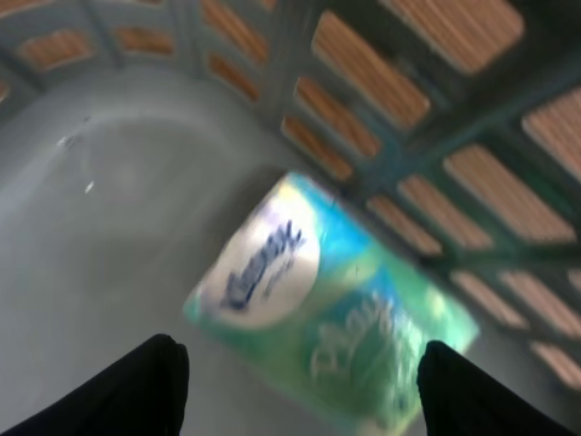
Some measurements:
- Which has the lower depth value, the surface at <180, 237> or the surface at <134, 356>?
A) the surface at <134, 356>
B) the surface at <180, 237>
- A)
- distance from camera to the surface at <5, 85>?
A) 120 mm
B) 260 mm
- A)
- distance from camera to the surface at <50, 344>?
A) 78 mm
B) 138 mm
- B)
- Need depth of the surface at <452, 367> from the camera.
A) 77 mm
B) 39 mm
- A)
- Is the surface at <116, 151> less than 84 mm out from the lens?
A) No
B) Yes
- A)
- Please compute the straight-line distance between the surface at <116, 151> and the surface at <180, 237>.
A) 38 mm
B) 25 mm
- A)
